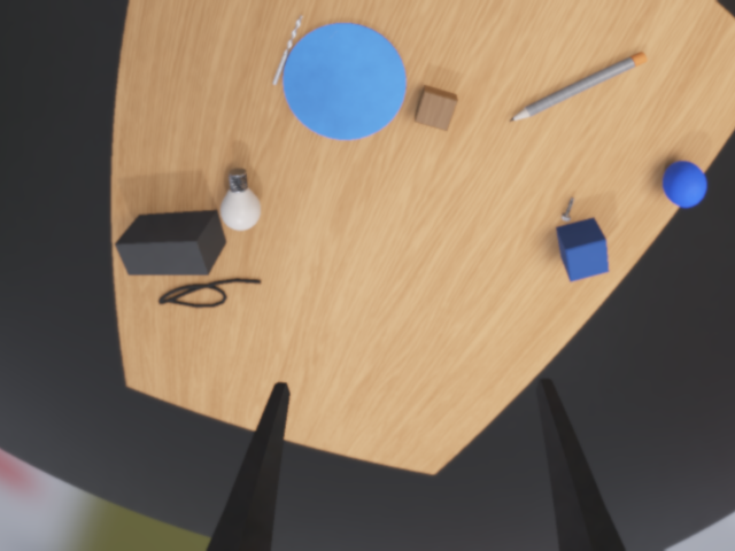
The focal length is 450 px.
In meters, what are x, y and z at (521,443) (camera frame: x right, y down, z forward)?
(0.756, 0.839, 2.044)

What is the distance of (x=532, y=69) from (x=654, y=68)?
0.108 m

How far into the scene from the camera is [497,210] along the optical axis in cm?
39.9

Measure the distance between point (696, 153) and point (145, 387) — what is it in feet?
2.597

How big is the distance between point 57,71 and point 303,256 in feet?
4.071

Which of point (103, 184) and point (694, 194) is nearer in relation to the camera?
point (694, 194)

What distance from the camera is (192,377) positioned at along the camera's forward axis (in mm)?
613

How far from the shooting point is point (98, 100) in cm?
112.9

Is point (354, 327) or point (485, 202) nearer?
point (485, 202)

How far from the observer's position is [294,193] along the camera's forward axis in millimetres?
409

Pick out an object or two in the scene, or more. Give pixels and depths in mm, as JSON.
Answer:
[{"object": "block", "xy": [435, 108], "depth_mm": 326}, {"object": "coaster", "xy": [345, 80], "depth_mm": 335}, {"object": "bolt", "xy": [566, 214], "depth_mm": 385}, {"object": "bulb", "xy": [240, 202], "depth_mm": 385}, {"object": "pen", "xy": [581, 85], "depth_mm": 307}, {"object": "ball", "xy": [683, 184], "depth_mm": 316}]

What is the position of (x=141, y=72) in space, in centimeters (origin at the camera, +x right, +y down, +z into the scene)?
(-20.4, -17.9, 34.2)

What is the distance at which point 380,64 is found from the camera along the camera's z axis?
1.061 feet

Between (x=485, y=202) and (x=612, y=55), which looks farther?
(x=485, y=202)

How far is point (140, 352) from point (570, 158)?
59.7 cm

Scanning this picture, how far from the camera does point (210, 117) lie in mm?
367

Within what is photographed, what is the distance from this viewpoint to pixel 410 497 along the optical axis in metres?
2.534

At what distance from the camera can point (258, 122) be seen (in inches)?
14.46
